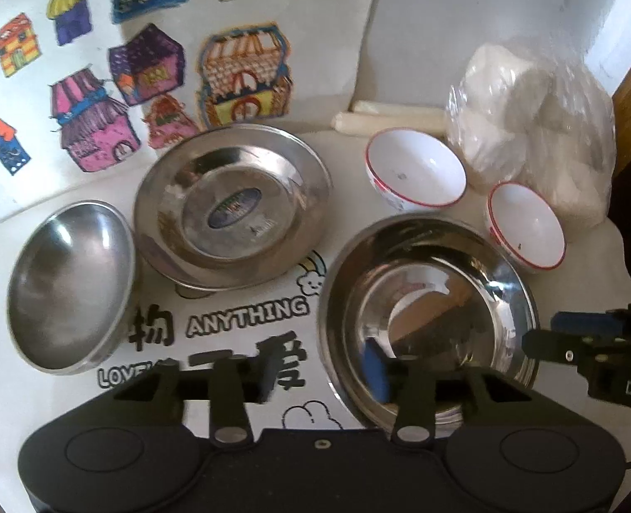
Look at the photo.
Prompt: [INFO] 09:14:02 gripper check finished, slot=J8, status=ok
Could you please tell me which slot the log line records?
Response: Slot J8

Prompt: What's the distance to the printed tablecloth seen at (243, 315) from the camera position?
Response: Estimated at 21.6 centimetres.

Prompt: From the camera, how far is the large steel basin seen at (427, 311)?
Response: Roughly 21.5 centimetres.

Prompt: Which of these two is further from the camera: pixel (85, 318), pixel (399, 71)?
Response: It's pixel (399, 71).

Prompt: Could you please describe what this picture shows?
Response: Several metal and white dishes sit on a printed white surface beside a clear plastic bag, with colourful house drawings behind them and a black gripper in the foreground.

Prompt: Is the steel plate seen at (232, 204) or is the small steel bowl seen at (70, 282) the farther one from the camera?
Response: The steel plate is deeper.

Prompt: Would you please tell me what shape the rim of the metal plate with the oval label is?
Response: The rim of the plate is round.

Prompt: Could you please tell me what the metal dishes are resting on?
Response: A printed white surface

